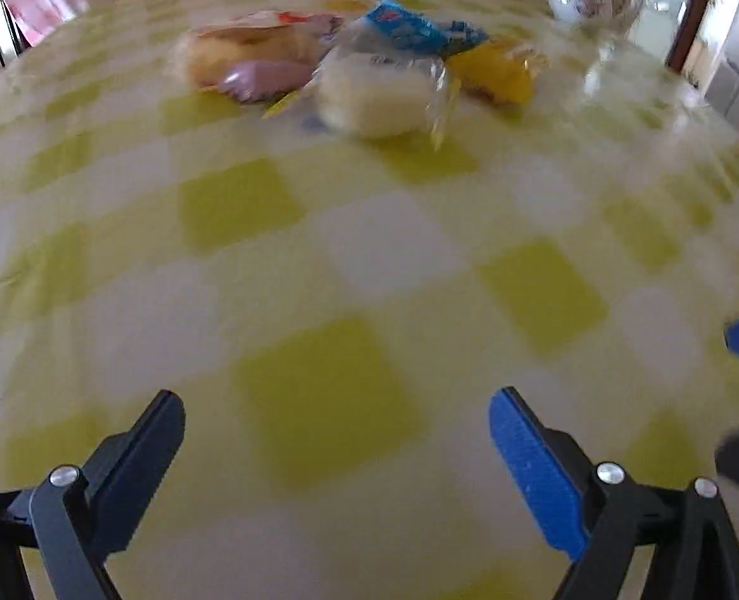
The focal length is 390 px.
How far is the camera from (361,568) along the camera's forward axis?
0.10 m

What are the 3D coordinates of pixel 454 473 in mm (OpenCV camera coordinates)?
(30, 60, 123)

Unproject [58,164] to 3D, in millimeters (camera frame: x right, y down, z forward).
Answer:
(-208, -91, 189)

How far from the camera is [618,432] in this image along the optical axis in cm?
13.5

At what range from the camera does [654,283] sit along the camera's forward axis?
184 mm

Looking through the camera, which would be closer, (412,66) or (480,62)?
(412,66)

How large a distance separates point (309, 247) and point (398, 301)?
4.6cm

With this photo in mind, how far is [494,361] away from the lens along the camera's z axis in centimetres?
14.9

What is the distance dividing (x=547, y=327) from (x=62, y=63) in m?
0.56

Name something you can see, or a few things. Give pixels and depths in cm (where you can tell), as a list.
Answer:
- blue packet (416, 28): 23.6 cm
- yellow-checked table (327, 275): 16.2 cm
- yellow packet (495, 73): 24.6 cm
- clear wrapper (377, 95)
- orange-brown bun (238, 50): 22.3 cm

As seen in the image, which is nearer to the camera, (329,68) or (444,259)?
(444,259)

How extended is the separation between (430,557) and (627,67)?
0.69 meters

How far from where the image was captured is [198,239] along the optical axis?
0.17 metres

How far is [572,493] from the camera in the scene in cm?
6.5

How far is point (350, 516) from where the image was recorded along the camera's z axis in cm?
11.2

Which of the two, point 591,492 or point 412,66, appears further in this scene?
point 412,66

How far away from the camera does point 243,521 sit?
0.11 m

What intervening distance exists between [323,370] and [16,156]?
0.970ft
